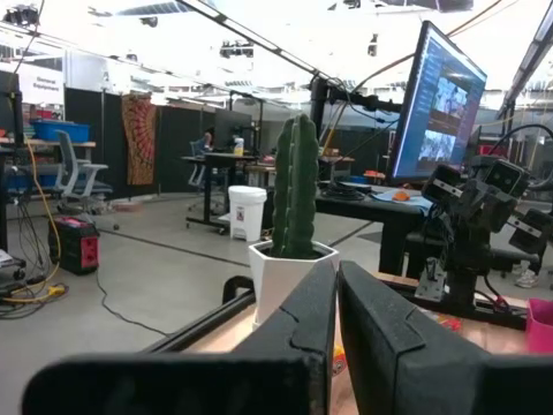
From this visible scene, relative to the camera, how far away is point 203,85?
577.1cm

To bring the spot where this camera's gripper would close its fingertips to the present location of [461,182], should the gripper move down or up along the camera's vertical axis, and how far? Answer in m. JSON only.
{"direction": "up", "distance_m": 0.062}

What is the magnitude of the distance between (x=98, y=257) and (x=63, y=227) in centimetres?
47.6

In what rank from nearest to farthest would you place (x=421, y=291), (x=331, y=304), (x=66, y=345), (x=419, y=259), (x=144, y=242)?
(x=331, y=304) < (x=421, y=291) < (x=419, y=259) < (x=66, y=345) < (x=144, y=242)

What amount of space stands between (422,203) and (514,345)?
2.118ft

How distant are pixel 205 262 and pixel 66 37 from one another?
382.3 centimetres

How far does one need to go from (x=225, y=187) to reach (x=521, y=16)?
3.91 meters

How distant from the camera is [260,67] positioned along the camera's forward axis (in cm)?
545.5

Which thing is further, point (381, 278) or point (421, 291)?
point (381, 278)

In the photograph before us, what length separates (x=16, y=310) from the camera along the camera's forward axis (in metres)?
2.43

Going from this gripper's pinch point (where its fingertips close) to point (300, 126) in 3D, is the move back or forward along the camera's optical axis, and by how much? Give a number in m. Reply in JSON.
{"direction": "forward", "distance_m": 0.454}

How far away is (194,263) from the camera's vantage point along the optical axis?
3.48 m

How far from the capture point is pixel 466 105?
1.27 meters

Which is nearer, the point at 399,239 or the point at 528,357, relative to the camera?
the point at 528,357

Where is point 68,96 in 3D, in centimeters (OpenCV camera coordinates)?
(-263.5, -141.4, 492.5)

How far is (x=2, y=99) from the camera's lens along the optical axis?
271.0 cm

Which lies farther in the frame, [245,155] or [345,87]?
[245,155]

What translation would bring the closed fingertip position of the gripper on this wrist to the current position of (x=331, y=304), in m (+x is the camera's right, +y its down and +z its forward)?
(-0.007, 0.000, -0.032)

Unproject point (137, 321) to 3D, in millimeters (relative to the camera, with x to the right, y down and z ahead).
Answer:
(-868, 714, 2397)

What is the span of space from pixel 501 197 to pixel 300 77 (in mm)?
5140

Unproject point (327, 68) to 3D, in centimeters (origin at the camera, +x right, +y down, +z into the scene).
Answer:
(69.1, -185.1, 495.2)

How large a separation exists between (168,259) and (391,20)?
3.81 m

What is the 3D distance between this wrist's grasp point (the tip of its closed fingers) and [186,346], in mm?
495

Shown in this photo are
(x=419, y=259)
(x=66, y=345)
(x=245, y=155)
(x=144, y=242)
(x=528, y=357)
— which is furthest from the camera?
(x=245, y=155)

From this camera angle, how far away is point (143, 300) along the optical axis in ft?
8.86

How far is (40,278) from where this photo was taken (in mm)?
2894

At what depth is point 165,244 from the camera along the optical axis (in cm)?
396.9
